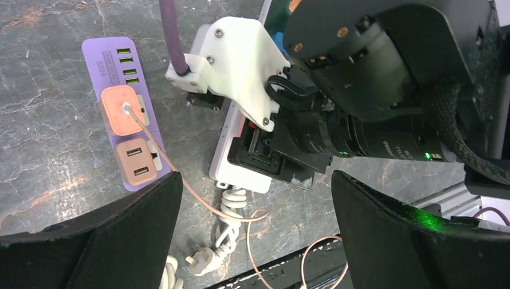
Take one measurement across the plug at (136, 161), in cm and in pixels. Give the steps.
Physical size: about 2.9 cm
Edge pixels: (119, 167), (152, 156)
Size in pixels = sqrt((152 - 119)^2 + (167 - 156)^2) = 35 px
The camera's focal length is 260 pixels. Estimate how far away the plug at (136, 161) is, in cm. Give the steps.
Distance from the camera = focal length * physical size / size in pixels = 260 * 2.9 / 35 = 21.5 cm
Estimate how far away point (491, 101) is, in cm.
11.2
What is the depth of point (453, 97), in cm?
10.1
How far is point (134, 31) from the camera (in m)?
0.30
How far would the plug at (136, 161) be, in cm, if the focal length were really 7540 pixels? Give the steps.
Distance from the camera = focal length * physical size / size in pixels = 7540 * 2.9 / 35 = 624.7 cm
